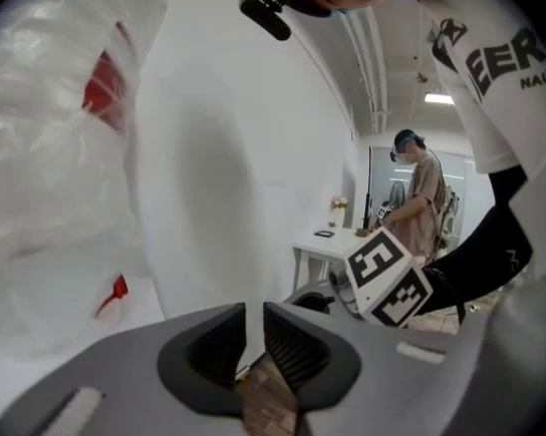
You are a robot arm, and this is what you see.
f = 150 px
Q1. closer to camera: the spot at (270, 284) or the spot at (133, 350)?
A1. spot at (133, 350)

Q2. how far the spot at (130, 213) from the spot at (179, 148)
I need it in centimetres. Number only.
A2. 18.1

Q3. Less than 24 cm between the lens and the spot at (227, 95)? Return a boolean.
A3. false

Q4. The spot at (349, 128) vs the spot at (130, 213), which is nearer the lens?
A4. spot at (130, 213)

Q5. Let me know the depth of the spot at (179, 148). I need it in centimetres. Number only.
A5. 29.8

